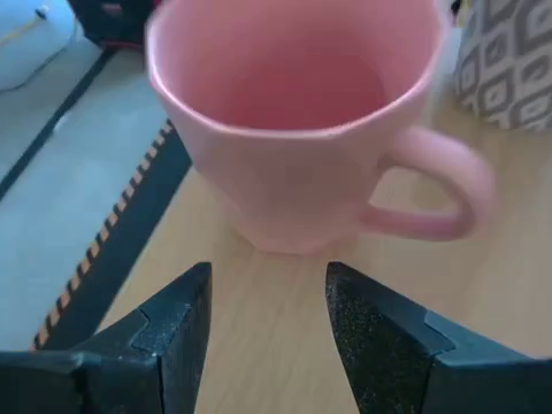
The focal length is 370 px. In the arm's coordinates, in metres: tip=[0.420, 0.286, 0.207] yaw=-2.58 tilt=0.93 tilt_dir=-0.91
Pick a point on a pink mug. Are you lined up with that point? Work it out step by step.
Pink mug: at (271, 142)
Spot straight below the gripper: (278, 332)
Gap right in the image: about 0.005 m
Gap up in the image: about 0.023 m
Image right, in the arm's axes = (cos(yaw), sin(yaw)) = (cos(-2.58), sin(-2.58)) = (-0.846, -0.533)
Image up, in the arm's axes = (-sin(yaw), cos(yaw)) = (0.533, -0.846)
Move = gap right * image right + gap up * image up = 0.005 * (-0.846, -0.533) + 0.023 * (0.533, -0.846) = (0.008, -0.022) m
New position = tip + move = (0.420, 0.286) + (0.008, -0.022) = (0.428, 0.264) m
Distance to move = sqrt(0.008^2 + (-0.022)^2) = 0.023 m
Lined up (within 0.02 m)? 0.023 >= 0.02, so no
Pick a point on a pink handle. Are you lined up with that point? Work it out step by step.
Pink handle: at (428, 153)
Spot straight below the gripper: (278, 332)
Gap right in the image: about 0.048 m
Gap up in the image: about 0.026 m
Image right, in the arm's axes = (cos(yaw), sin(yaw)) = (cos(-2.58), sin(-2.58)) = (-0.846, -0.533)
Image up, in the arm's axes = (-sin(yaw), cos(yaw)) = (0.533, -0.846)
Move = gap right * image right + gap up * image up = 0.048 * (-0.846, -0.533) + 0.026 * (0.533, -0.846) = (-0.027, -0.048) m
New position = tip + move = (0.420, 0.286) + (-0.027, -0.048) = (0.393, 0.238) m
Distance to move = sqrt((-0.027)^2 + (-0.048)^2) = 0.055 m
Lined up (within 0.02 m)? 0.055 >= 0.02, so no
